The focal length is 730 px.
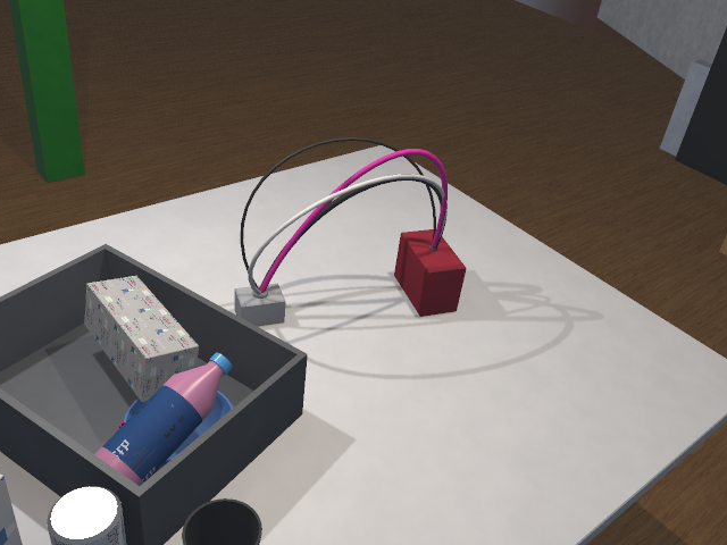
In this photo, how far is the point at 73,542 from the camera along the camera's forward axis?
0.769m

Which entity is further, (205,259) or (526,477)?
(205,259)

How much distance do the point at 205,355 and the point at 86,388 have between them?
0.173 metres

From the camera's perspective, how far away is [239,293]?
122.7cm

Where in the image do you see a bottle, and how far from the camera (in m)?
(165, 421), 0.901 m

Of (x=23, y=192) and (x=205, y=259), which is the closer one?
(x=205, y=259)

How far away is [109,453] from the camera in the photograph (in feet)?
2.868

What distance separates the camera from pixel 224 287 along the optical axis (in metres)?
1.315

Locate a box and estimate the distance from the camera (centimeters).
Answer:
(138,334), 100.6 centimeters

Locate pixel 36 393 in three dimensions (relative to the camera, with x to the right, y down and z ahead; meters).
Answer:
(-0.465, 0.173, 1.067)

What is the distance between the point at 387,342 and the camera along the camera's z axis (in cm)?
124.2

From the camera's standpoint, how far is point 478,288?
4.579 feet

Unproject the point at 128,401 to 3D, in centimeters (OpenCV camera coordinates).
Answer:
(-33.7, 18.6, 107.2)

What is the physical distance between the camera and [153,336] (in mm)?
1009

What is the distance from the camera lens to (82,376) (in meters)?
1.103

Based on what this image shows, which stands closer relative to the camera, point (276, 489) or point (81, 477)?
point (81, 477)

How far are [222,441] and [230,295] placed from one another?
1.390ft

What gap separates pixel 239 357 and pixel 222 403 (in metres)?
0.083

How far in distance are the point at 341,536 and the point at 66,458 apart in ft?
1.128
